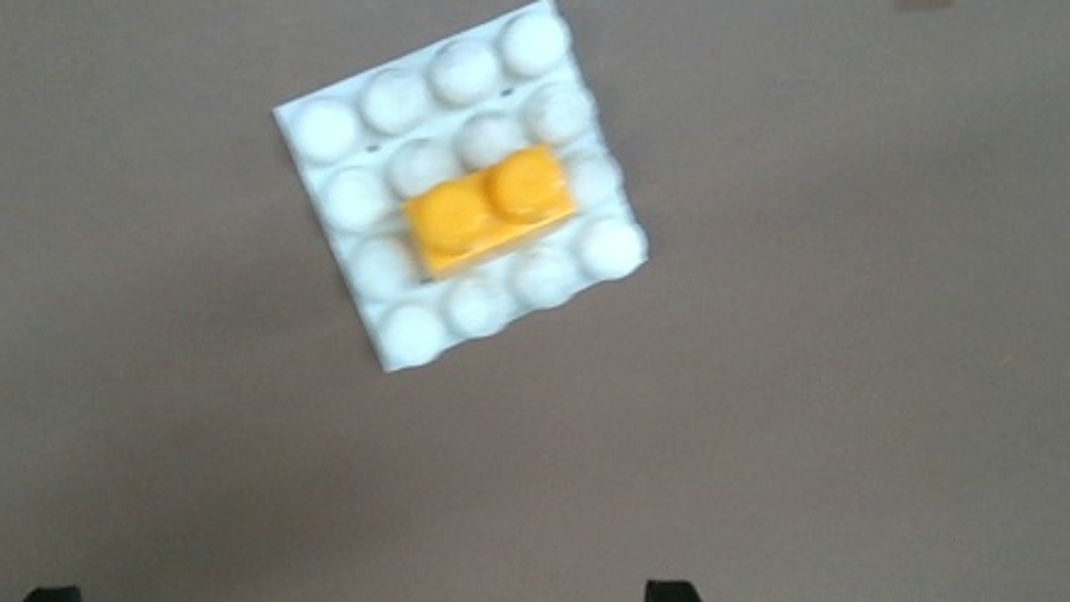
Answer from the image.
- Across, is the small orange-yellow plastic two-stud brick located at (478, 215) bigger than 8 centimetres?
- no
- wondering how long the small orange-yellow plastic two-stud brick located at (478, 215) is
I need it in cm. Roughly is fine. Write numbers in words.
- six centimetres
